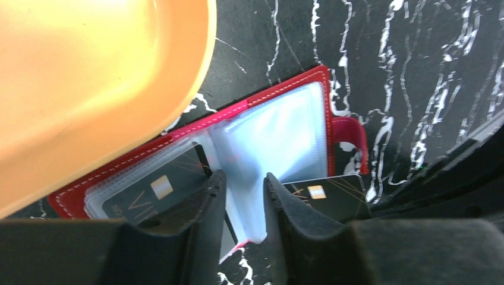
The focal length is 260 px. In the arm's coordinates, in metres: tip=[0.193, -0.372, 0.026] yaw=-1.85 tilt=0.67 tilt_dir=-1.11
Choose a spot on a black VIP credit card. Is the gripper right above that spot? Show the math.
Black VIP credit card: at (169, 184)
Going straight down, the gripper lands at: (243, 175)
Error right in the image ~ -0.042 m
Error up in the image ~ 0.008 m (as if seen from straight overhead; perspective puts the point's pixel below the landing spot)
Image right, in the arm's axes = (cos(yaw), sin(yaw)) = (cos(-1.85), sin(-1.85)) = (-0.276, -0.961)
Image up, in the arm's axes = (-sin(yaw), cos(yaw)) = (0.961, -0.276)
Move = error right * image right + error up * image up = -0.042 * (-0.276, -0.961) + 0.008 * (0.961, -0.276) = (0.019, 0.038) m
Goal = tip + move = (0.193, -0.372) + (0.019, 0.038) = (0.212, -0.334) m
Distance to move = sqrt(0.019**2 + 0.038**2) = 0.042 m
Lined up (within 0.02 m)? 0.042 >= 0.02, so no
